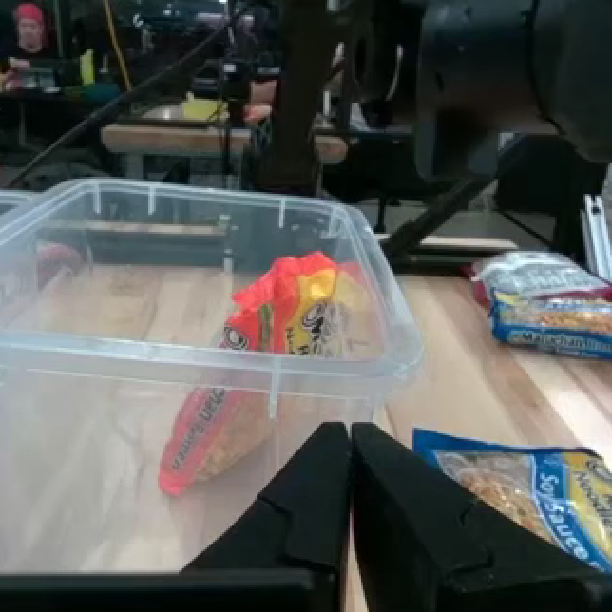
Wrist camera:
> Quick one: is the orange packet at column 287, row 303 leftward of the tool tip? True or false?
True.
> How much does the wrist need to advance for the fingertips to be even with the orange packet at column 287, row 303?
The orange packet at column 287, row 303 is 24.8 cm ahead.
